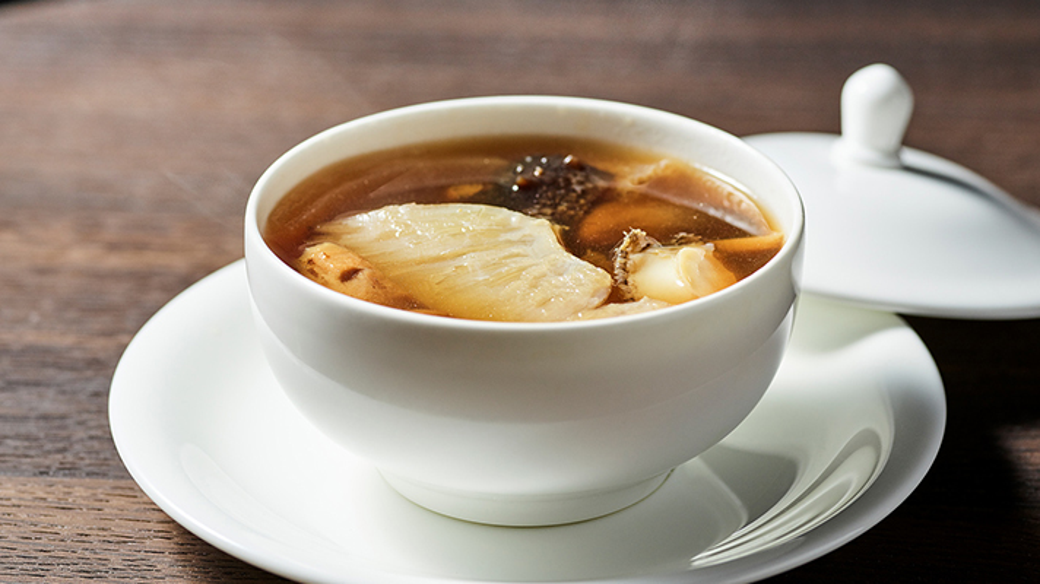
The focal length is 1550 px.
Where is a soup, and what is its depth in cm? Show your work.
Pixel: (519, 228)
Edges: (265, 228), (782, 237)
Size in the image = √((782 - 265)² + (237 - 228)²) = 517 px
Real size ≈ 10.6 cm
Distance from the camera = focal length × real size / size in the image = 1550 × 10.6 / 517 = 31.8 cm
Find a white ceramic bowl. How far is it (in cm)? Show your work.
Pixel: (526, 373)
Edges: (263, 346), (785, 337)
Size in the image = √((785 - 263)² + (346 - 337)²) = 522 px
Real size ≈ 9.3 cm
Distance from the camera = focal length × real size / size in the image = 1550 × 9.3 / 522 = 27.6 cm
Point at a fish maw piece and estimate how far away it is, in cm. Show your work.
Pixel: (473, 262)
Edges: (319, 227), (608, 294)
Size in the image = √((608 - 319)² + (294 - 227)²) = 297 px
Real size ≈ 5.8 cm
Distance from the camera = focal length × real size / size in the image = 1550 × 5.8 / 297 = 30.3 cm
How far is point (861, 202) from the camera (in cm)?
39.3
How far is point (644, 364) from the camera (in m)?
0.269
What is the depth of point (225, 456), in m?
0.313
